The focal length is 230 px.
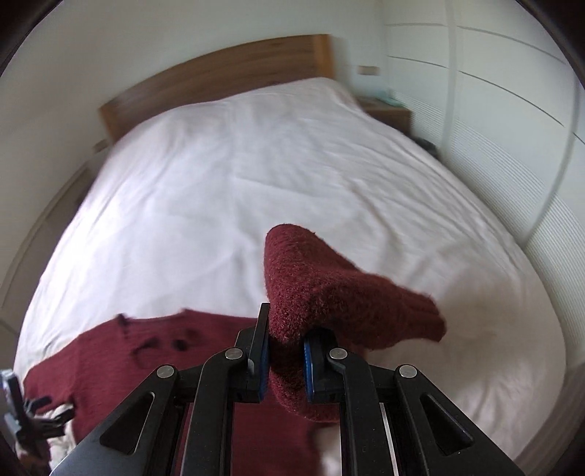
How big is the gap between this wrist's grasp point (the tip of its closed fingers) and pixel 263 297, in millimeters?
249

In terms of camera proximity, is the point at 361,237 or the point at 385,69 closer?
the point at 361,237

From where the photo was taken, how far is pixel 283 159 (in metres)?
0.675

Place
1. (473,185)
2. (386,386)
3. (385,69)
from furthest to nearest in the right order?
(385,69) → (473,185) → (386,386)

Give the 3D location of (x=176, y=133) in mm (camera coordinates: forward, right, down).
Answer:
(985, -588, -623)

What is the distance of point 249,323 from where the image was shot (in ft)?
1.090

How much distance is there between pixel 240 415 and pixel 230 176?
635 millimetres

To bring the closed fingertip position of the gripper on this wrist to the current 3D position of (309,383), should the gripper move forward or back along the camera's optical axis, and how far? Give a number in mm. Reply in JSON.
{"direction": "back", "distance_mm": 64}

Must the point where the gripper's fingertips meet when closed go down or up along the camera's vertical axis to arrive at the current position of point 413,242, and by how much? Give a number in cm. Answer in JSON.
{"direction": "up", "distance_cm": 5.0}

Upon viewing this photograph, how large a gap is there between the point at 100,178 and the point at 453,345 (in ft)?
5.694

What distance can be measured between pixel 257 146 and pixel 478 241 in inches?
30.50

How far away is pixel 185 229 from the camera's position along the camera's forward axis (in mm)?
527

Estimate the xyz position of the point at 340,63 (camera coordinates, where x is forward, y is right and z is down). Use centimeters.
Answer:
(120.6, 39.4, -137.3)

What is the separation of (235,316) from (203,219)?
0.291 meters

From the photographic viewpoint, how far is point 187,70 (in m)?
1.104

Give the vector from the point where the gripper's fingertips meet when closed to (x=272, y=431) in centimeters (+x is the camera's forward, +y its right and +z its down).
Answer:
(9.9, -1.9, 20.4)

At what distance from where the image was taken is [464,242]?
0.358 metres

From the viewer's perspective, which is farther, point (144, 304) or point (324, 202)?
point (324, 202)

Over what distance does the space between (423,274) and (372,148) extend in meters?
0.486

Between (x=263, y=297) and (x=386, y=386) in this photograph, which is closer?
(x=386, y=386)

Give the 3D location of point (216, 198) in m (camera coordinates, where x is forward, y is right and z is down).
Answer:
(0.596, -0.194, -0.143)

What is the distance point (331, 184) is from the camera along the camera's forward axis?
0.547 m

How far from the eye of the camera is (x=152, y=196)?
685 millimetres

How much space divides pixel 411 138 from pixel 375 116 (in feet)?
1.038

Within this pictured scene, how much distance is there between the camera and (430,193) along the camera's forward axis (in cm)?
46.7

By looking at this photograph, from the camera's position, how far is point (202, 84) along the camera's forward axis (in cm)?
120.7

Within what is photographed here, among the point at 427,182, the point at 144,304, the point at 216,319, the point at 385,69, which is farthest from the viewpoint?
the point at 385,69
